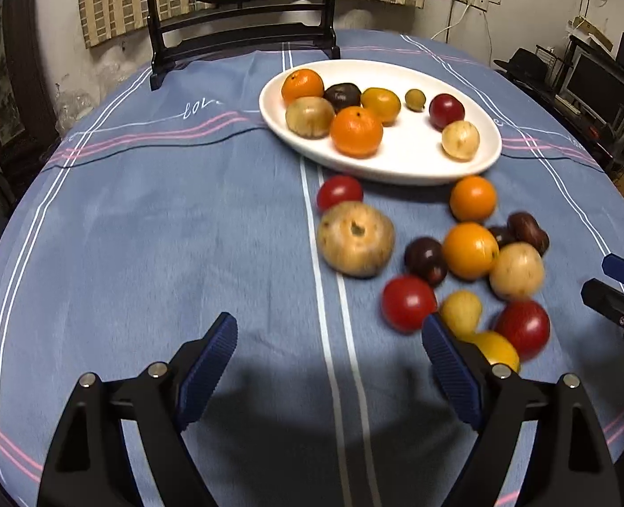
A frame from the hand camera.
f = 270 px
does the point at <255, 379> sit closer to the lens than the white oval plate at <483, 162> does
Yes.
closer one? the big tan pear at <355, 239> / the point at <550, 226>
Should be the big tan pear at <355, 239>.
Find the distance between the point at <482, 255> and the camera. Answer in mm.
The camera is 137mm from the point at <482, 255>.
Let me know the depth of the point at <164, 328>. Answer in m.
It's roughly 0.141m from the lens.
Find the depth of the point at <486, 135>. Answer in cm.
Estimated at 22.8cm.
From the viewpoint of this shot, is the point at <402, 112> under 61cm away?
Yes.
